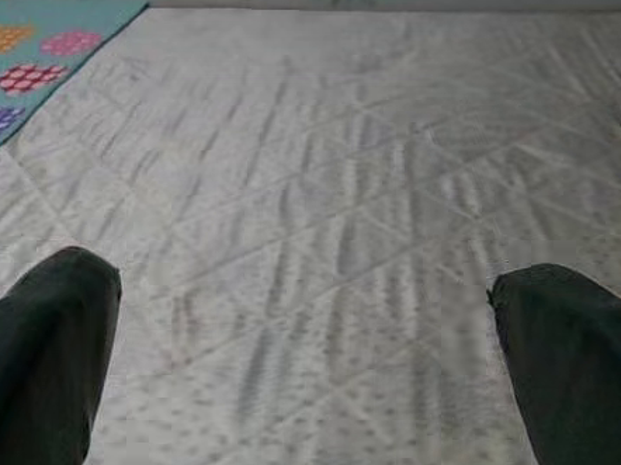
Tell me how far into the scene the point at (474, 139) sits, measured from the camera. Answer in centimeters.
84.2 centimeters
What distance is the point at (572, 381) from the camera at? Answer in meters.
0.081 meters
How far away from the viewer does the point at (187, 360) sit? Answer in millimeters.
518 millimeters
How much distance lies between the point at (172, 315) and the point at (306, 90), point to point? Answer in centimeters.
53.2 centimeters
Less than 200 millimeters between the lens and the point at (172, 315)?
no
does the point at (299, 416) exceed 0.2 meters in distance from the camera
yes
